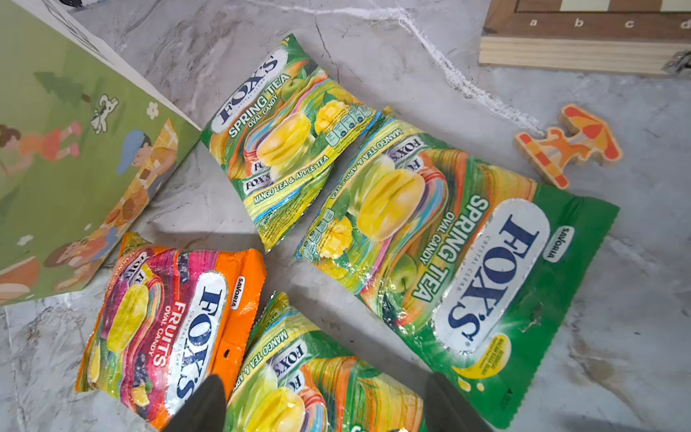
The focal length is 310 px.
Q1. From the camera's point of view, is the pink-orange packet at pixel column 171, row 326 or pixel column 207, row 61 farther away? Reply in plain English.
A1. In this photo, of pixel column 207, row 61 and the pink-orange packet at pixel column 171, row 326, the more distant one is pixel column 207, row 61.

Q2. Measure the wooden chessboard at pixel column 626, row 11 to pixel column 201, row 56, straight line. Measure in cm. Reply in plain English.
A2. The distance of the wooden chessboard at pixel column 626, row 11 from pixel column 201, row 56 is about 39.0 cm.

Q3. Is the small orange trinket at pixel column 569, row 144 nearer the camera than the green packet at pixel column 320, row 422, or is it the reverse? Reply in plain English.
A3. Looking at the small orange trinket at pixel column 569, row 144 and the green packet at pixel column 320, row 422, what sits nearer the lens is the green packet.

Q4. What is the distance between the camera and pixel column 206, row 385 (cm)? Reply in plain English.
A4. The estimated depth of pixel column 206, row 385 from the camera is 8.4 cm.

